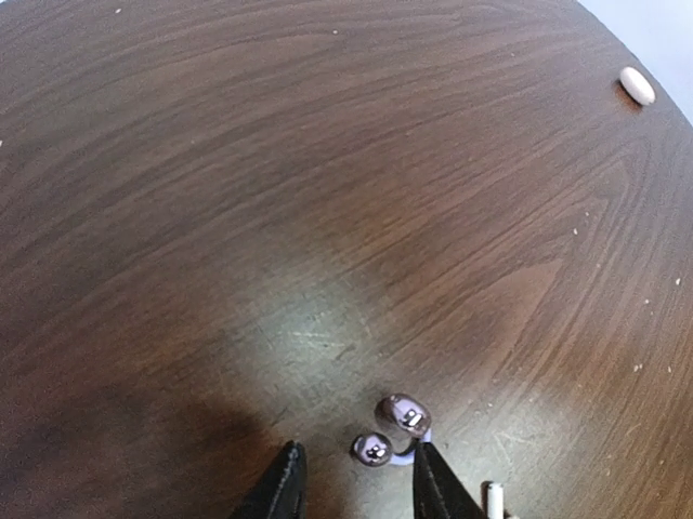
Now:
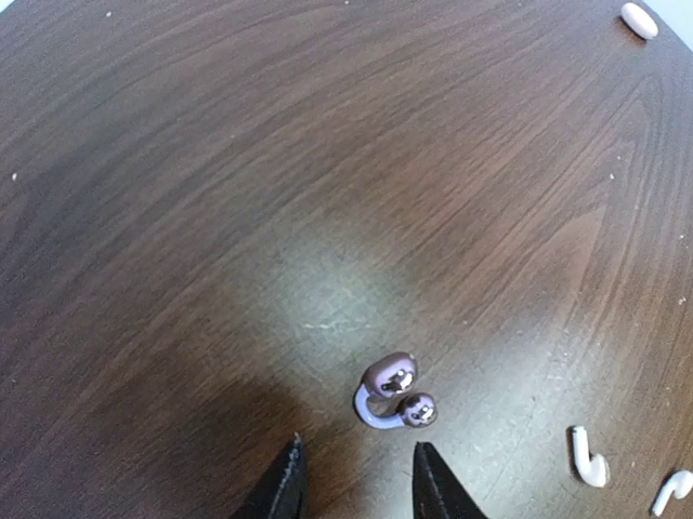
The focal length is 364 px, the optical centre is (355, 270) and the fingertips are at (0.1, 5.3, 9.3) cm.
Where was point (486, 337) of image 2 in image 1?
[402, 374]
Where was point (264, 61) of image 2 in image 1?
[241, 76]
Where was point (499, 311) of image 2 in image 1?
[421, 350]
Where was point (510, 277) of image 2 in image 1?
[439, 317]
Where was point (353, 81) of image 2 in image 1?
[319, 106]
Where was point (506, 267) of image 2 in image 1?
[436, 306]
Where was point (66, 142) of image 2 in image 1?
[51, 121]
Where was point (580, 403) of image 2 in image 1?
[502, 459]
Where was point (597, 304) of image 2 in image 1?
[535, 358]
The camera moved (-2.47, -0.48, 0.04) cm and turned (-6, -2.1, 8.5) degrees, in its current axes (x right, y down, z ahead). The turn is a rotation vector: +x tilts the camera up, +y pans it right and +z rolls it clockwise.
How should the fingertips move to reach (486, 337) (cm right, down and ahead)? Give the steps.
In image 1: (402, 374)
Lens distortion: too large to triangulate
Estimated depth: about 13.7 cm
Right of the camera: about 5.2 cm
Down from the camera: about 2.7 cm
Offset = (right, down, depth) - fingertips = (5.2, 2.7, 13.7) - (0.1, 5.3, 9.3) = (5.1, -2.6, 4.4) cm
If I closed now, would that point be between the fingertips? no
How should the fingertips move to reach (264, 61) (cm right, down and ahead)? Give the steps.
In image 1: (241, 76)
Lens distortion: too large to triangulate
Estimated depth: about 15.8 cm
Right of the camera: about -4.6 cm
Down from the camera: about -10.5 cm
Offset = (right, down, depth) - fingertips = (-4.6, -10.5, 15.8) - (0.1, 5.3, 9.3) = (-4.7, -15.8, 6.5) cm
If I closed now, would that point be between the fingertips? no
